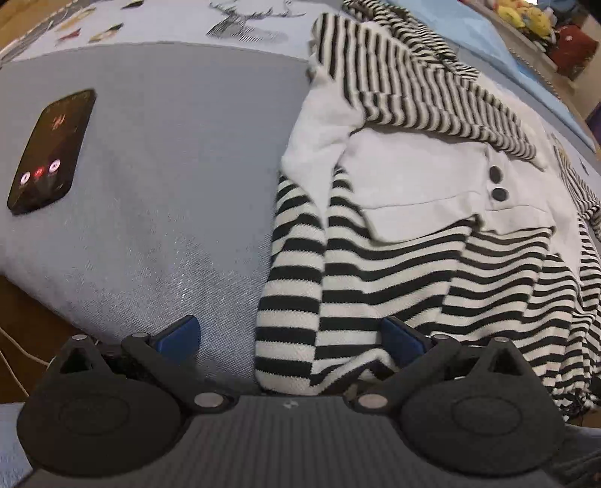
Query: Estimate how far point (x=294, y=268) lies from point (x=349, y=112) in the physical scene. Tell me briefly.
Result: 16.8 cm
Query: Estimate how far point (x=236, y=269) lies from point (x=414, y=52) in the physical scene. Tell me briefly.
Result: 45.5 cm
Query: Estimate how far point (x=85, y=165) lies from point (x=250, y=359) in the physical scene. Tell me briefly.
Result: 21.5 cm
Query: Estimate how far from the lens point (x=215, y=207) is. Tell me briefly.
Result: 19.2 cm from the camera.
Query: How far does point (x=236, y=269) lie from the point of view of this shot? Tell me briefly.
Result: About 17.8 cm.
